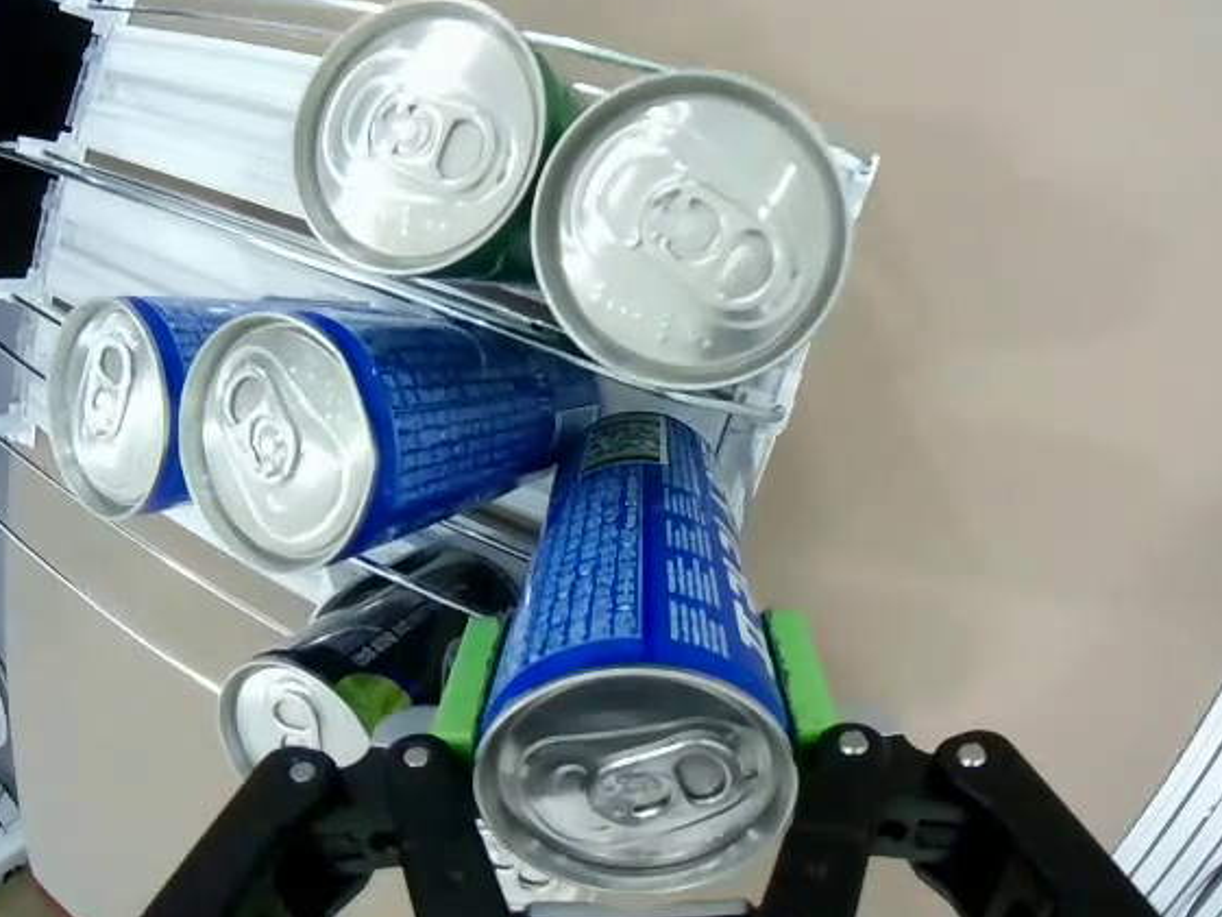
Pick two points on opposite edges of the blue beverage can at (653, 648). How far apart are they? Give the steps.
True size ≈ 4.2 cm
Edges: (496, 667), (765, 636)
Size in the image = √((765 − 496)² + (667 − 636)²) = 271 px
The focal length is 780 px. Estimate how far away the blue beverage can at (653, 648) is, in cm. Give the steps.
Depth = focal length × true size / size in the image = 780 × 4.2 / 271 = 12.1 cm
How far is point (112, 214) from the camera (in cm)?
30.8
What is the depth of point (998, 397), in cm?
25.0
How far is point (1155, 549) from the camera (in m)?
0.244
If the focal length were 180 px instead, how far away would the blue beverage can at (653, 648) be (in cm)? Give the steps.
Depth = focal length × true size / size in the image = 180 × 4.2 / 271 = 2.8 cm
